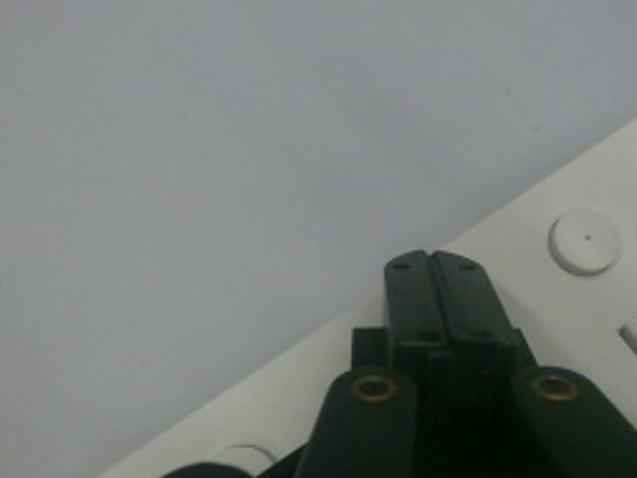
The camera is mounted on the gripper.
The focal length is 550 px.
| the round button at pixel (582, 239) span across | 14 millimeters. |
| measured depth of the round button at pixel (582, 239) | 115 millimeters. |
